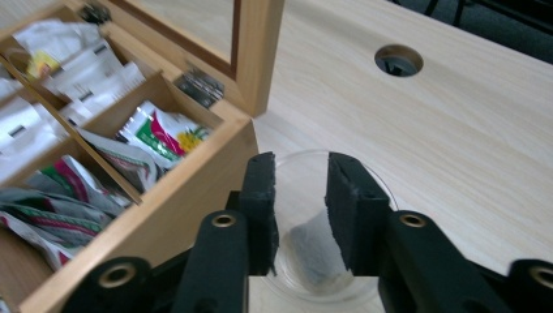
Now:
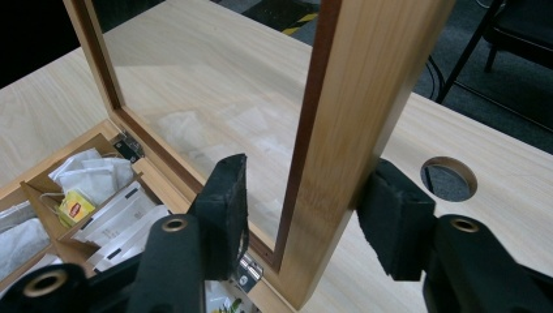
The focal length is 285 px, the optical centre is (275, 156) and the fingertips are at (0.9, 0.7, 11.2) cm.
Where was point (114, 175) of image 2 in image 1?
[81, 39]
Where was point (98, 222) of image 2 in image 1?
[69, 74]
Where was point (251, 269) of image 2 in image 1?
[214, 93]
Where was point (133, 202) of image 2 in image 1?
[102, 60]
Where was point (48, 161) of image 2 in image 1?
[11, 26]
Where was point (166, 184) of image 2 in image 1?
[135, 42]
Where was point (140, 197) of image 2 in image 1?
[108, 56]
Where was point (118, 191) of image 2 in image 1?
[86, 48]
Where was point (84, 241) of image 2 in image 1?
[56, 94]
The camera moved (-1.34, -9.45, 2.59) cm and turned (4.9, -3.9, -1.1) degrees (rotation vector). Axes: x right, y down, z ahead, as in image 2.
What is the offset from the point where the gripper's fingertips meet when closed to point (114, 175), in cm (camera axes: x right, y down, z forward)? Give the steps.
In image 1: (81, 39)
Lens distortion: small
With the camera's turn undone = (81, 39) rotated by (-4.9, 3.9, 1.1) degrees = (115, 67)
Disparity in y = 67 − 175 = -108 px
Pixels from centre = 67 − 156 = -89 px
Depth = (focal length × move down − pixels from centre × move ahead) ÷ disparity = (285 × (-9.45) − (-89) × 2.59) ÷ (-108) = (-2693.25 − (-230.51)) ÷ (-108) = -2462.74 ÷ (-108) = 22.8 cm
Right of the camera ≈ -13.1 cm
Down from the camera ≈ 1.6 cm
Offset = (right, down, depth) − fingertips = (-13.1, 1.6, 22.8) − (0.9, 0.7, 11.2) = (-14.0, 0.9, 11.6) cm
Between the fingers? no
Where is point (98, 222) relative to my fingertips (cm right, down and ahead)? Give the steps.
In image 1: (69, 74)
Lens distortion: small
With the camera's turn undone = (69, 74) rotated by (-4.9, 3.9, 1.1) degrees = (102, 99)
Disparity in y = 99 − 222 = -123 px
Pixels from centre = 99 − 156 = -57 px
Depth = (focal length × move down − pixels from centre × move ahead) ÷ disparity = (285 × (-9.45) − (-57) × 2.59) ÷ (-123) = (-2693.25 − (-147.63)) ÷ (-123) = -2545.62 ÷ (-123) = 20.7 cm
Right of the camera ≈ -13.0 cm
Down from the camera ≈ 4.9 cm
Offset = (right, down, depth) − fingertips = (-13.0, 4.9, 20.7) − (0.9, 0.7, 11.2) = (-13.9, 4.2, 9.5) cm
Between the fingers? no
